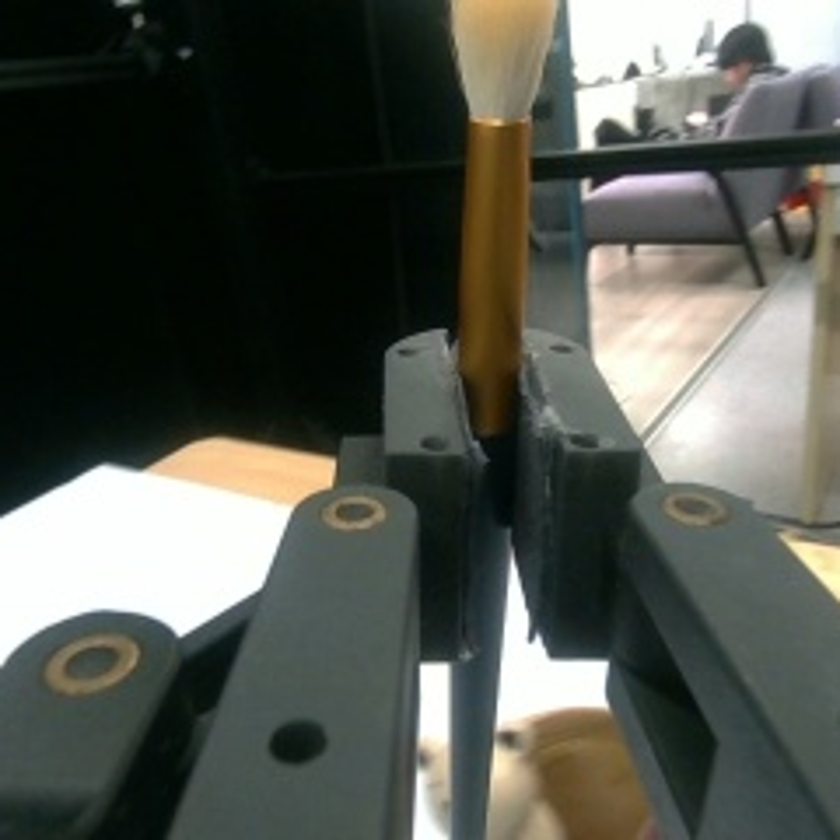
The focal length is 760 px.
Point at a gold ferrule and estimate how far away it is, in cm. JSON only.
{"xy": [495, 183], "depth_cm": 9.8}
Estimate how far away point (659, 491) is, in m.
0.080
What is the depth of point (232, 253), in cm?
144.0
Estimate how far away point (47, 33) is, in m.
1.201
